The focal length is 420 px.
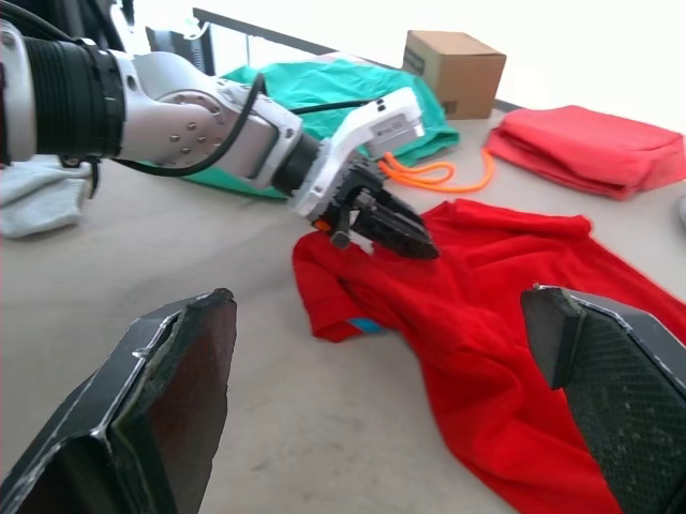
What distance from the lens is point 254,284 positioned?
0.322 m

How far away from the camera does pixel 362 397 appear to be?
0.831 feet

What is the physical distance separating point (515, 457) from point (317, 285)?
15.9cm

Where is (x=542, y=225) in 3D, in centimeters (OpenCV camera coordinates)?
(18.1, -2.8, 37.5)

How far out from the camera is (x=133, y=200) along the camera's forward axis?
0.404 metres

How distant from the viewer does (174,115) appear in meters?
0.239

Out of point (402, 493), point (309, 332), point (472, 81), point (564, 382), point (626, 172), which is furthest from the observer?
point (472, 81)

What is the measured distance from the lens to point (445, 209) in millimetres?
402

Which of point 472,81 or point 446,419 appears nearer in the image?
point 446,419

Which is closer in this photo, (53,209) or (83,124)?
(83,124)

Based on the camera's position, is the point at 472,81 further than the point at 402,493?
Yes

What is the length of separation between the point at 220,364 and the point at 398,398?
0.189 meters

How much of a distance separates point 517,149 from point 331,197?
34.4 centimetres

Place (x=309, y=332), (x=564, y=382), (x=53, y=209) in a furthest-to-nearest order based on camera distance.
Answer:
(x=53, y=209)
(x=309, y=332)
(x=564, y=382)

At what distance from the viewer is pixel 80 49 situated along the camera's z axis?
0.215 metres

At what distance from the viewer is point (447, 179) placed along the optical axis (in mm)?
454

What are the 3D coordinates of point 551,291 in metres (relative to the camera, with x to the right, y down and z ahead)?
(0.044, 0.007, 0.087)

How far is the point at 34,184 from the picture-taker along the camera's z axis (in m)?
0.395

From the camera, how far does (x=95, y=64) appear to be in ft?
0.709

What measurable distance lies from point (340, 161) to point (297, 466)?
18.6 centimetres

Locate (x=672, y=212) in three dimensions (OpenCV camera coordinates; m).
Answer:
(0.355, -0.047, 0.443)

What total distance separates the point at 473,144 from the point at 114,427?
55.2 centimetres

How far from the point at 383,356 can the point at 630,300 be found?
207mm
